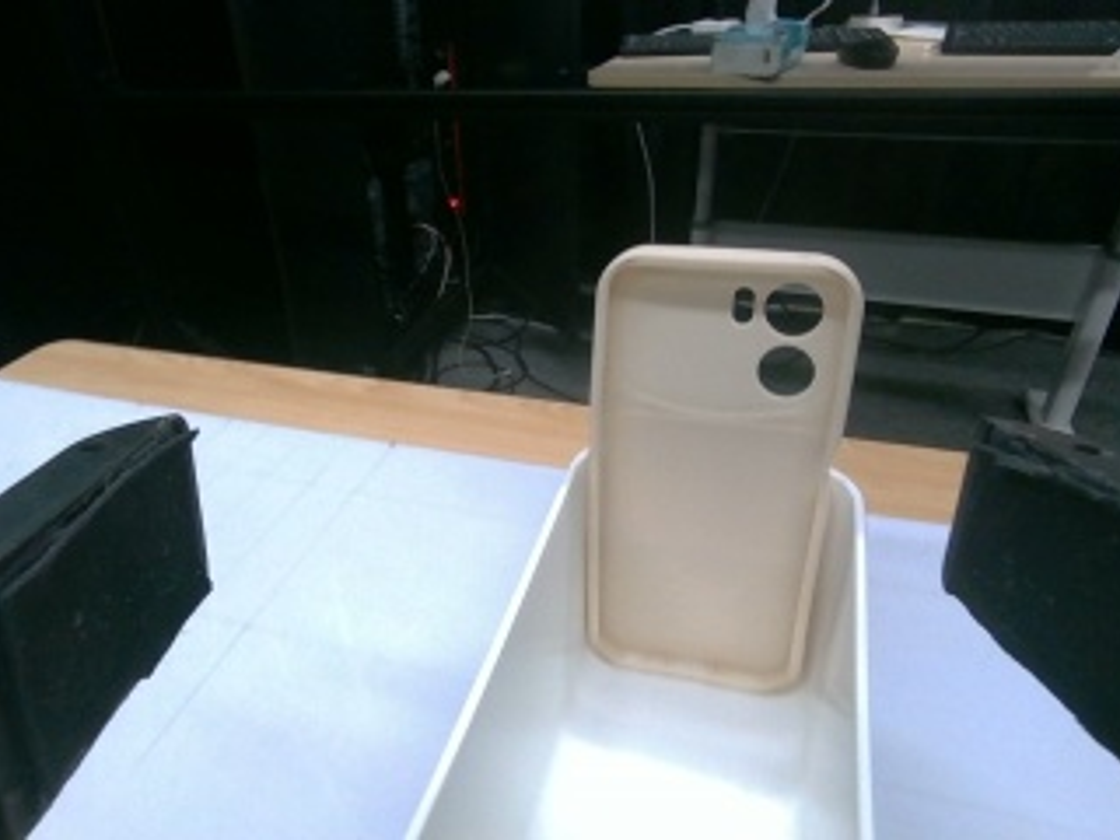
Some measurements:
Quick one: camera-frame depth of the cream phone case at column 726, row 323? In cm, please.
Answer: Depth: 24.9cm.
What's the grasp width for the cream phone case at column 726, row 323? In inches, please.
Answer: Somewhere near 3.2in.
